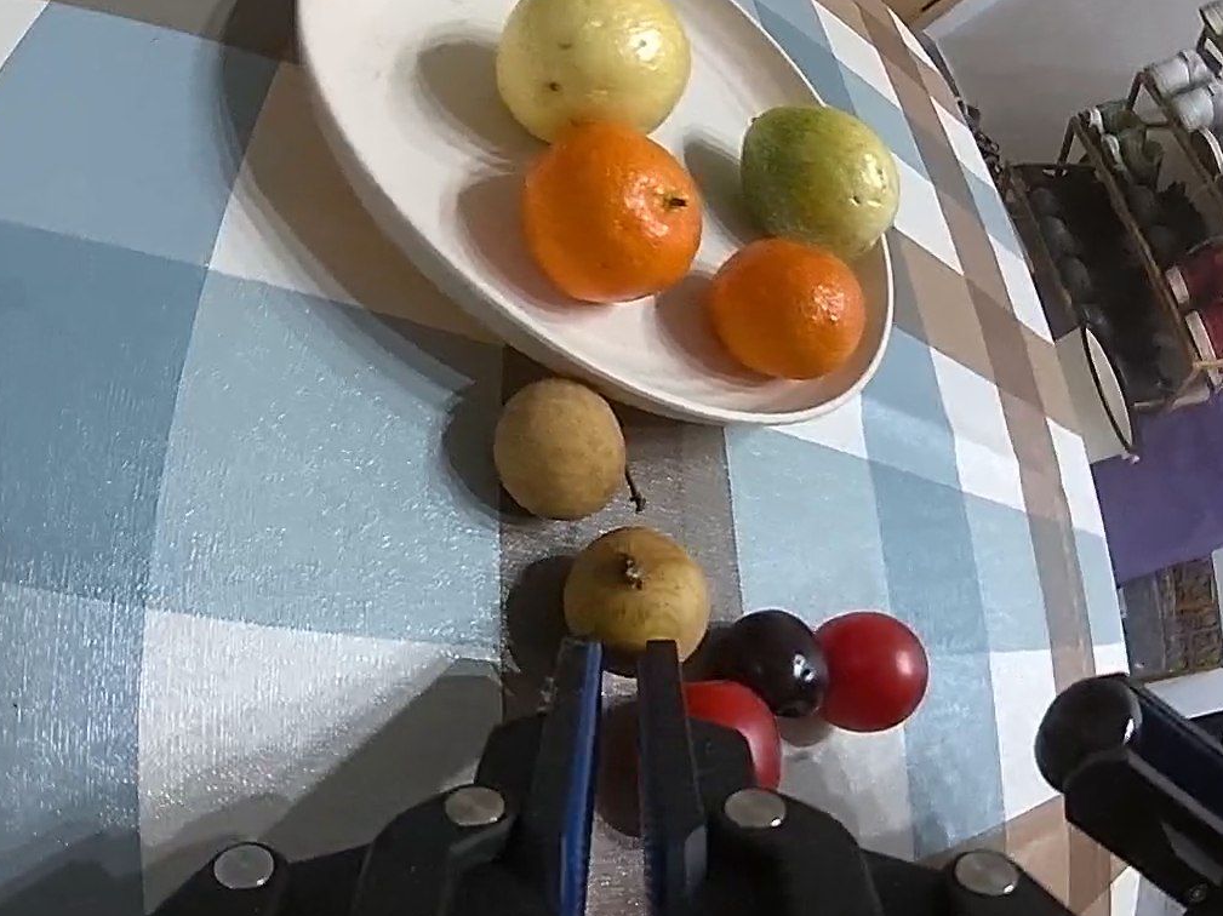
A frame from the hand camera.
To put the red tomato near 876,662 at the image centre by sliding the object itself, should it move left or right?
Left
Turn the image a quarter turn anticlockwise: which of the orange near 607,202 or the red tomato near 876,662 is then nearer the right-hand edge?
The red tomato
Would a gripper moving from the red tomato near 876,662 to the orange near 607,202 need to go leftward in the frame?
Yes
